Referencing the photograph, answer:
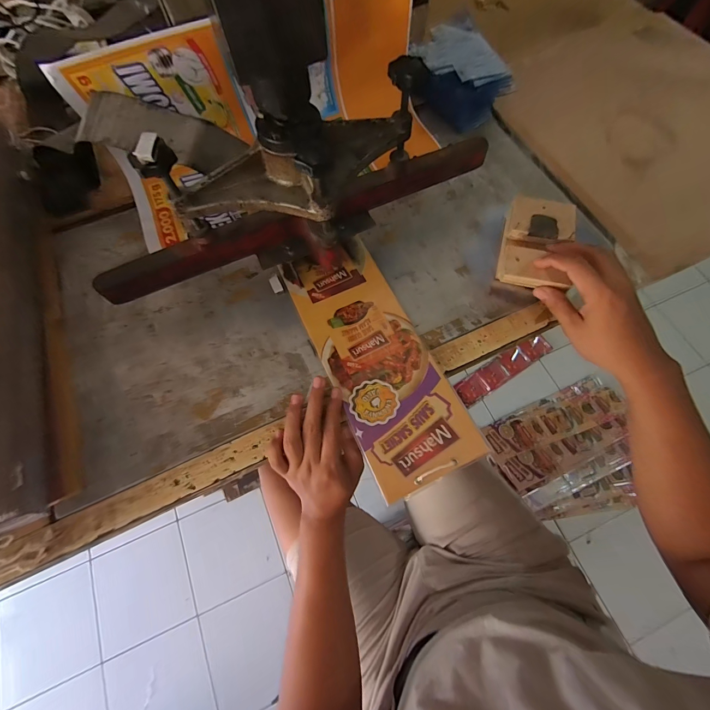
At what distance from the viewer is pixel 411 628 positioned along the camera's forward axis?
1.447 ft

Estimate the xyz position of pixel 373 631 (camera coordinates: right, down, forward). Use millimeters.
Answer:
(27, 399, 464)

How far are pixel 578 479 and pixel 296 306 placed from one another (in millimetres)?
1246

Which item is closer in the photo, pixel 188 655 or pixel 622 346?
pixel 622 346

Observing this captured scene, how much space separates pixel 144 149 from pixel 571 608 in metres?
0.70

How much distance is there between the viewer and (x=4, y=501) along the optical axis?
30.6 cm

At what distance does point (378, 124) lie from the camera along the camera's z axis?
1.108 feet

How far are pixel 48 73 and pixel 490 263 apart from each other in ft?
1.96

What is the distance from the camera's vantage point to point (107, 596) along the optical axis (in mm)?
1160

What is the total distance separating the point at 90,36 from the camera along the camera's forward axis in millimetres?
594

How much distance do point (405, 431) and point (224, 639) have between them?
1.21 meters

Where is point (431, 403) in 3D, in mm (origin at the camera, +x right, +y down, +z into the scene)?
(88, 56, 371)

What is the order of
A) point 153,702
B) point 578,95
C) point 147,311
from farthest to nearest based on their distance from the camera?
1. point 153,702
2. point 578,95
3. point 147,311

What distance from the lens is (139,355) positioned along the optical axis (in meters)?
0.41

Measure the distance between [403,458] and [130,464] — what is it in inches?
11.82

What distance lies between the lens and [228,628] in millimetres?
1084

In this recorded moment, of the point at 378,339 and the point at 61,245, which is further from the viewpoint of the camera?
the point at 61,245

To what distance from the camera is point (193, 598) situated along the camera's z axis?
1.08 m

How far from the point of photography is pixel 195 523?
118.4 centimetres

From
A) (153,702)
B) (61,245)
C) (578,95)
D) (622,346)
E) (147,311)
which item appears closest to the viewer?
(622,346)

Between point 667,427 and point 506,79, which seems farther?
point 506,79

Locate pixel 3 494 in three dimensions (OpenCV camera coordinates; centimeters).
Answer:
(-32.9, 13.1, 30.6)

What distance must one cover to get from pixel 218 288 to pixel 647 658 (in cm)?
155.9
